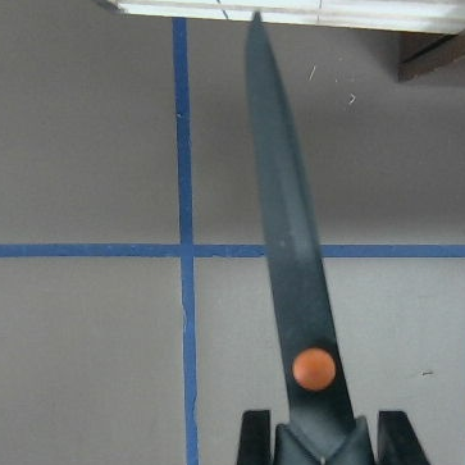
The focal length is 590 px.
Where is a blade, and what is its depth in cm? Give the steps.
Position in the image: (320, 414)
Edges: (247, 37), (328, 454)
Span in pixels = sqrt((328 - 247)^2 + (454 - 37)^2) = 425 px
Actual span ≈ 10.7 cm
Depth = focal length * actual span / span in pixels = 590 * 10.7 / 425 = 14.9 cm
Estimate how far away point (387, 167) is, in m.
0.45
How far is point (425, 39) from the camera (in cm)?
35.5
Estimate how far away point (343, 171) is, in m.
0.45
